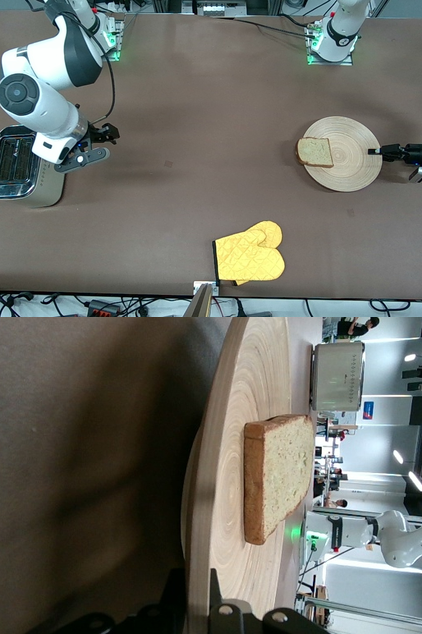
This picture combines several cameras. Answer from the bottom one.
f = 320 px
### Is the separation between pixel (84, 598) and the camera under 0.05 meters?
No

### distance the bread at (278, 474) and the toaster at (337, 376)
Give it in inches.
39.0 inches

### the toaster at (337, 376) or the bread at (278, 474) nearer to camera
The bread

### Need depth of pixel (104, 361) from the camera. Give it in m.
0.131 meters

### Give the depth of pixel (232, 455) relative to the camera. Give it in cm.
23.8 centimeters

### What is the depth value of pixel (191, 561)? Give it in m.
0.121 meters

